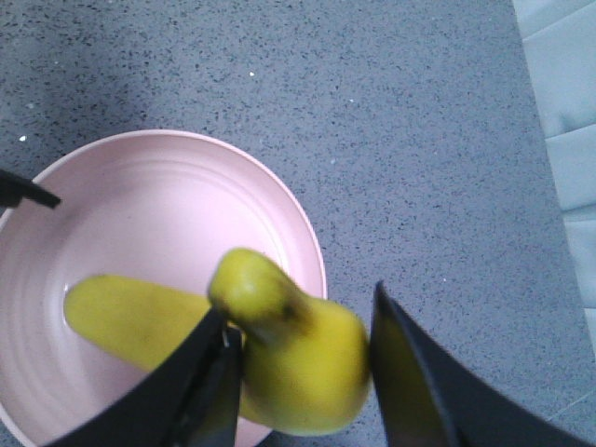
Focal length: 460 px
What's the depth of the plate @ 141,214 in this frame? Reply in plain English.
The z-distance from the camera to the plate @ 141,214 is 28.0 cm.

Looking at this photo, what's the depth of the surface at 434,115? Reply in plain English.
The z-distance from the camera to the surface at 434,115 is 43.3 cm.

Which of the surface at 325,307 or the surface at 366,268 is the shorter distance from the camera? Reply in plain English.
Of the surface at 325,307 and the surface at 366,268, nearest the camera position is the surface at 325,307.

